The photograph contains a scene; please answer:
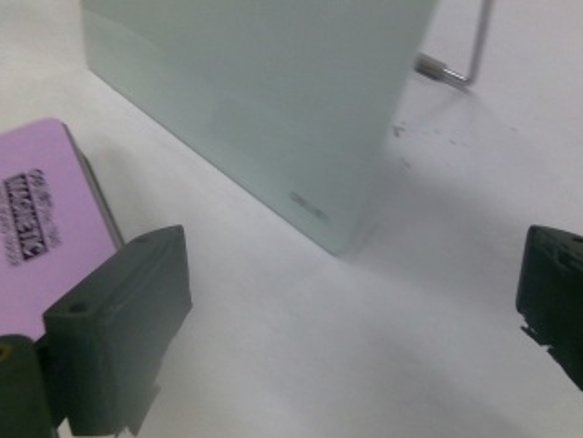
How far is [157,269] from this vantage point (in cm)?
8.2

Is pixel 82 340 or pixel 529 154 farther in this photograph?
pixel 529 154

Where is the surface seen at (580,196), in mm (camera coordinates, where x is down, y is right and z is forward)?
(-11, 138, 179)

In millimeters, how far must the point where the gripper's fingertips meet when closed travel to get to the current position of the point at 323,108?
58

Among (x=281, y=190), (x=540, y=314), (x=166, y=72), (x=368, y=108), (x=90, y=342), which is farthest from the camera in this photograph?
(x=166, y=72)

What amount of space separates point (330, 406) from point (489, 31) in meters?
0.26

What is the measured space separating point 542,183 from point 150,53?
0.21 metres

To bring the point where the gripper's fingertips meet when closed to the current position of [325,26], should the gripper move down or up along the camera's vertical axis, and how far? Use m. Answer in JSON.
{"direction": "up", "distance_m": 0.071}

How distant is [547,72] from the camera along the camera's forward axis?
234 millimetres

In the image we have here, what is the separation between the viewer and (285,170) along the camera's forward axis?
17.0 centimetres

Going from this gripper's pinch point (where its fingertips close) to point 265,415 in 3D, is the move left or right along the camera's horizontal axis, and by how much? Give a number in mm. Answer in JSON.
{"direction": "left", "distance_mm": 25}

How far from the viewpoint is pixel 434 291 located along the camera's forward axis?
0.515 feet

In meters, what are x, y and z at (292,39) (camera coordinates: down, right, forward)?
(-0.065, 0.001, 0.143)

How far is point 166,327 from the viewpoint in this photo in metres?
0.09

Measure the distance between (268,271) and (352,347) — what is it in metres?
0.05

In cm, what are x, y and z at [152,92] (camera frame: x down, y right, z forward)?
(-6.9, -7.5, 22.1)

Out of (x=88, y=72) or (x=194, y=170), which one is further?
(x=88, y=72)

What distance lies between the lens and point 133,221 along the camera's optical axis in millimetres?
189

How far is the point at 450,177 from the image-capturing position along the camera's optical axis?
0.626 ft

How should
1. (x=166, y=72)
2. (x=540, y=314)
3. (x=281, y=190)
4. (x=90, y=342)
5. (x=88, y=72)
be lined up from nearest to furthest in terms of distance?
(x=90, y=342)
(x=540, y=314)
(x=281, y=190)
(x=166, y=72)
(x=88, y=72)

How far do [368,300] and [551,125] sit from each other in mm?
149

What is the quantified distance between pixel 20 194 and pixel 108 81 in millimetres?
114

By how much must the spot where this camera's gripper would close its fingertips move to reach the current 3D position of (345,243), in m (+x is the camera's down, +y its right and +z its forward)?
(0.004, 0.006, 0.051)

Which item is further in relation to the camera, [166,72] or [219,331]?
[166,72]

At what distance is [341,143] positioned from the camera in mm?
145

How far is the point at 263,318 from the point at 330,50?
102 mm

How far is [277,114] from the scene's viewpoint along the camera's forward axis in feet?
0.53
